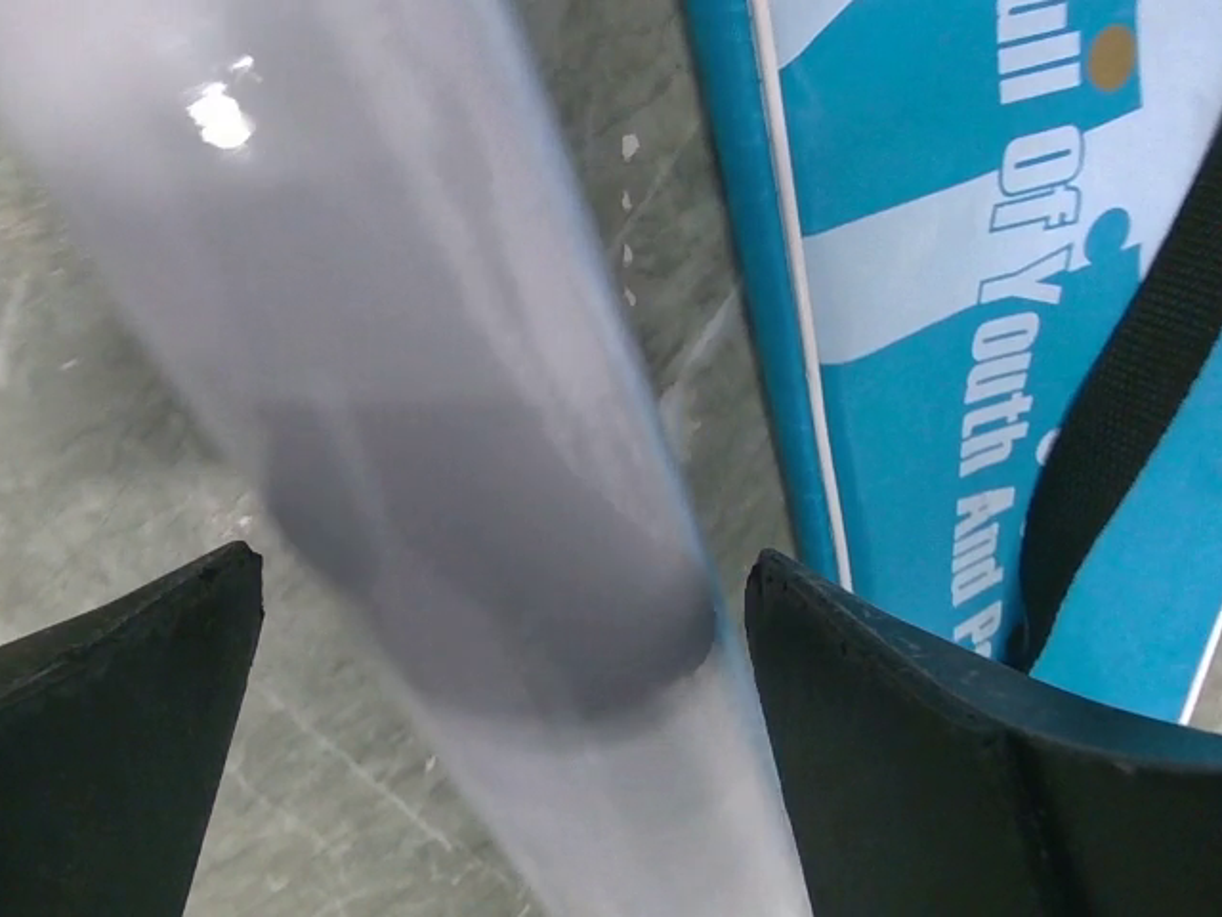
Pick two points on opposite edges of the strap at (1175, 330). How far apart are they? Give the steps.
True size ~ 1.9 cm
Edge pixels: (1130, 306), (1211, 349)
Size in the image = sqrt((1211 - 1130)**2 + (349 - 306)**2) = 92 px
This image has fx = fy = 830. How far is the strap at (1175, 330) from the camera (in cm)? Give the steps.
Depth = focal length * true size / size in the image = 830 * 1.9 / 92 = 17.1 cm
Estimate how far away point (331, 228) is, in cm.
13.7
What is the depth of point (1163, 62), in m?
0.158
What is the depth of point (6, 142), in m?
0.131
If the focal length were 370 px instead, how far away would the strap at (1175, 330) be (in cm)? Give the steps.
Depth = focal length * true size / size in the image = 370 * 1.9 / 92 = 7.6 cm
